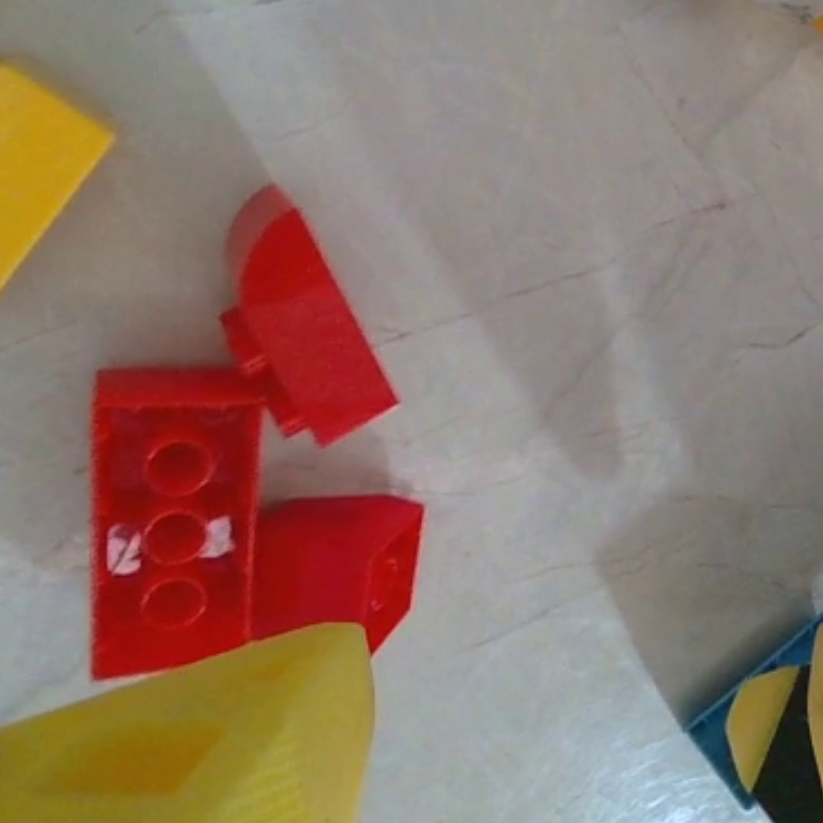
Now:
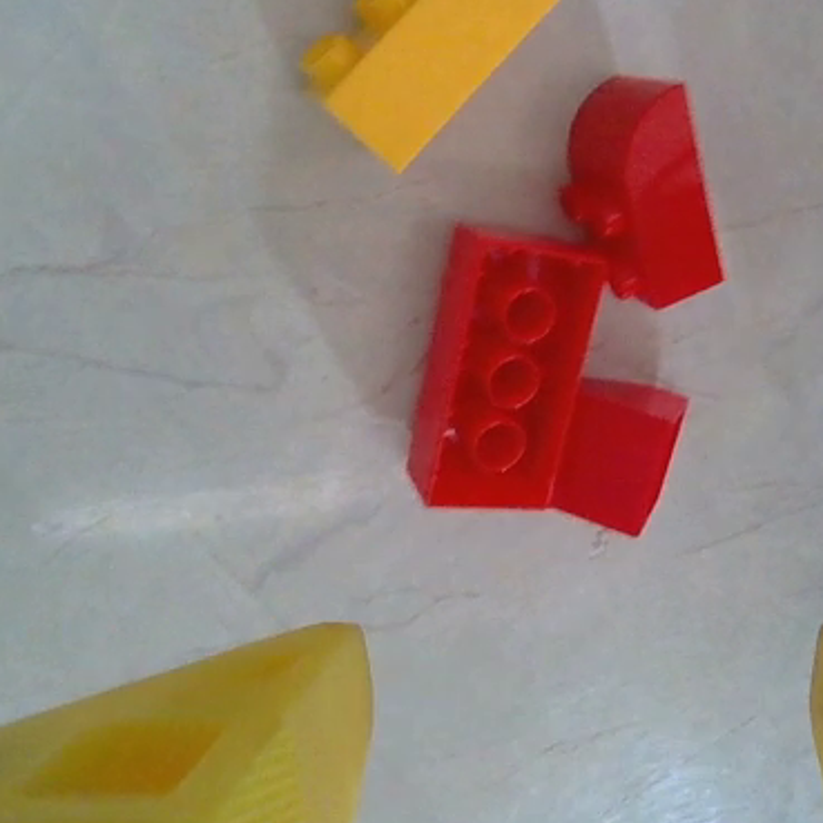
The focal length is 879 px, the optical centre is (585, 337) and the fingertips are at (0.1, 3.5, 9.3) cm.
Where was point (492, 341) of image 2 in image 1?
[138, 500]
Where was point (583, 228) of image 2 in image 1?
[240, 362]
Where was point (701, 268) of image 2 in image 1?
[366, 395]
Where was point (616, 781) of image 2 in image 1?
out of view
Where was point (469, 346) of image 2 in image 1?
[109, 511]
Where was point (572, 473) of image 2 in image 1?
[279, 612]
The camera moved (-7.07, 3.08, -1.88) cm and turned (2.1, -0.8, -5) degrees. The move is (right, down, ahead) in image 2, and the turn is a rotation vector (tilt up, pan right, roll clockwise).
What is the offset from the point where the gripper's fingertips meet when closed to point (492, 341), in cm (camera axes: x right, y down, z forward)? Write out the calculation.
Match in image 1: (138, 500)
Lens distortion: small
Corrected for the turn = (138, 500) rotated by (-2.1, 0.8, 5) degrees = (137, 493)
Shift in x = 137 − 492 = -355 px
Pixels from centre = 137 − 585 = -448 px
Depth = (focal length × move right − pixels from centre × move ahead) / shift = (879 × (-7.07) − (-448) × (-1.88)) / (-355) = (-6214.53 − 842.24) / (-355) = -7056.77 / (-355) = 19.9 cm
Right of the camera = (x − centre x) × depth / focal length = (492 − 585) × 19.9 / 879 = -2.1 cm
Down from the camera = (y − centre y) × depth / focal length = (341 − 337) × 19.9 / 879 = 0.1 cm
From the fingertips = (right, down, depth) − fingertips = (-2.1, 0.1, 19.9) − (0.1, 3.5, 9.3) = (-2.2, -3.4, 10.6) cm
Between the fingers? no
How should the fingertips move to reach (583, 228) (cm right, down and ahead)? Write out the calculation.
Match in image 1: (240, 362)
Lens distortion: small
Corrected for the turn = (240, 362) rotated by (-2.1, 0.8, 5) degrees = (251, 364)
Shift in x = 251 − 583 = -332 px
Pixels from centre = 251 − 585 = -334 px
Depth = (focal length × move right − pixels from centre × move ahead) / shift = (879 × (-7.07) − (-334) × (-1.88)) / (-332) = (-6214.53 − 627.92) / (-332) = -6842.45 / (-332) = 20.6 cm
Right of the camera = (x − centre x) × depth / focal length = (583 − 585) × 20.6 / 879 = 0.0 cm
Down from the camera = (y − centre y) × depth / focal length = (228 − 337) × 20.6 / 879 = -2.6 cm
From the fingertips = (right, down, depth) − fingertips = (0.0, -2.6, 20.6) − (0.1, 3.5, 9.3) = (-0.1, -6.1, 11.3) cm
Between the fingers? no
